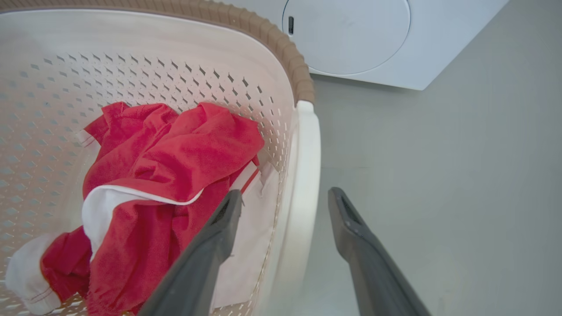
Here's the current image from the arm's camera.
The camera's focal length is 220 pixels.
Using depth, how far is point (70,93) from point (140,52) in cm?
~10.5 centimeters
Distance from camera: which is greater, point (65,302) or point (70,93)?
Point (70,93)
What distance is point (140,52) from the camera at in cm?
~17.5 centimeters
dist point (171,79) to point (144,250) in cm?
~15.6 centimeters
